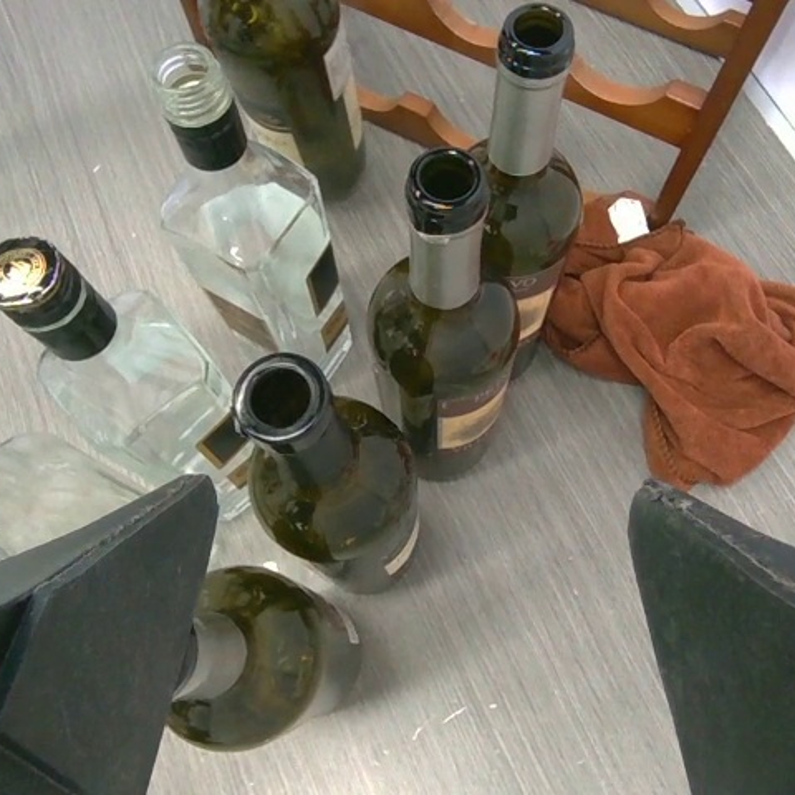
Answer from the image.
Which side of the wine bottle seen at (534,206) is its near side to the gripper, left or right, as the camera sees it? left
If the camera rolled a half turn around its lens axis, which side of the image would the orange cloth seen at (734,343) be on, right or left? left
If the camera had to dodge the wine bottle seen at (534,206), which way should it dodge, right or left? left
